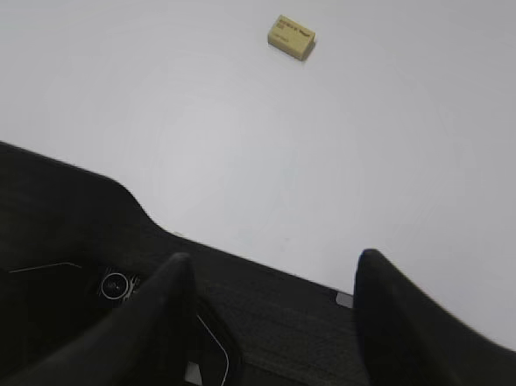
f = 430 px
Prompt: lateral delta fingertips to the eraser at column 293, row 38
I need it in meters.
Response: 0.017 meters right

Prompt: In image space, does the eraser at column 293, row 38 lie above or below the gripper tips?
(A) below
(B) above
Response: B

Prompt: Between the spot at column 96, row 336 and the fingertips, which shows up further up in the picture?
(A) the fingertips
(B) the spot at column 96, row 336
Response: A

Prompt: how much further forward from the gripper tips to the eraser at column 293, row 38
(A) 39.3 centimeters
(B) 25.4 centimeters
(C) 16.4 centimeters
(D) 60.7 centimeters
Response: B

